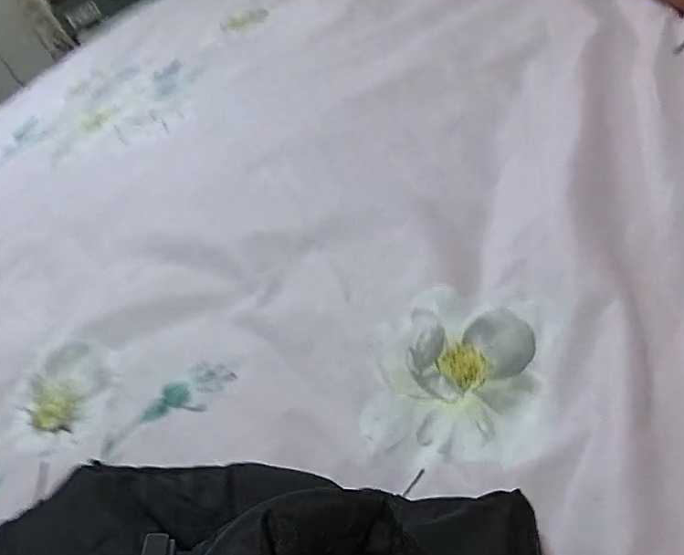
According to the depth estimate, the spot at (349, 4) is 57.1cm from the camera.
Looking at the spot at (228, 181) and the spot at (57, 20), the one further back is the spot at (57, 20).
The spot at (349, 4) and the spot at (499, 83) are 24.7cm apart.
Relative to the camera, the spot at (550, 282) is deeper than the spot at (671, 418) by 6.3cm.
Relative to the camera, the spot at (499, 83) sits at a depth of 40.4cm.
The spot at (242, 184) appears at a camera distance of 41.8cm.
